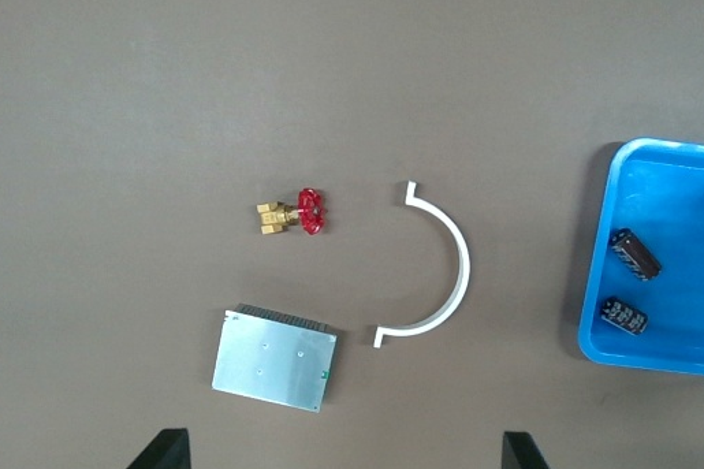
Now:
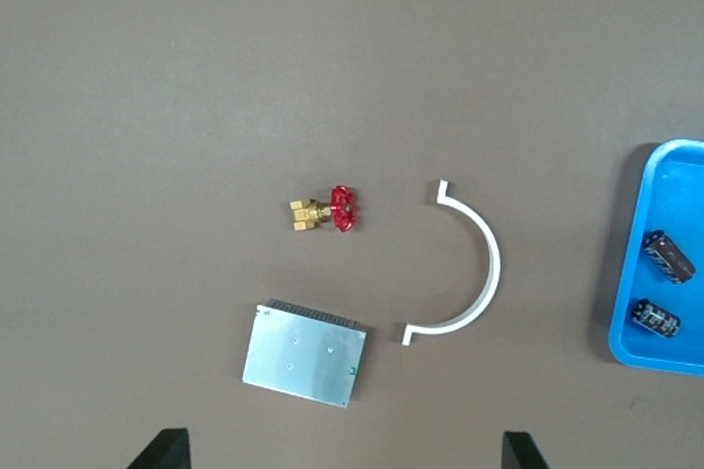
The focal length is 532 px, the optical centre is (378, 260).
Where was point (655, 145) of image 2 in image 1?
[620, 144]
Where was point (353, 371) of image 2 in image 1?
[324, 375]
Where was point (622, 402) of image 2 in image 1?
[593, 399]
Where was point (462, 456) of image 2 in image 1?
[436, 456]
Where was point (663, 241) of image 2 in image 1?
[629, 239]
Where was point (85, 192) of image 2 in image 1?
[46, 197]
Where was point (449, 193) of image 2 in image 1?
[417, 194]
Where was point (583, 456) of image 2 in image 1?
[555, 453]
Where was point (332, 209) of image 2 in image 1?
[300, 212]
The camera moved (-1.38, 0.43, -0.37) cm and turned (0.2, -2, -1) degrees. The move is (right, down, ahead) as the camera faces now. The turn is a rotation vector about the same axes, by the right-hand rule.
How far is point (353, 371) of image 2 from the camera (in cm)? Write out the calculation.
Same point in image 1: (324, 375)
Lens distortion: small
Without the rotation = (324, 375) rotated by (-0.2, 2, 1) degrees = (341, 376)
Disparity in x = 341 - 353 = -12 px
Pixels from centre = 341 - 378 = -37 px
Depth = (focal length · move right - pixels from centre · move ahead) / disparity = (532 · (-1.38) - (-37) · (-0.37)) / (-12) = (-734.16 - 13.69) / (-12) = -747.85 / (-12) = 62.3 cm
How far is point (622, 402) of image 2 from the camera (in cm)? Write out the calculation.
Same point in image 1: (593, 399)
Lens distortion: small
Without the rotation = (593, 399) rotated by (-0.2, 2, 1) degrees = (613, 407)
Disparity in x = 613 - 622 = -9 px, too small to triangulate
Estimated depth ≈ 65.6 cm
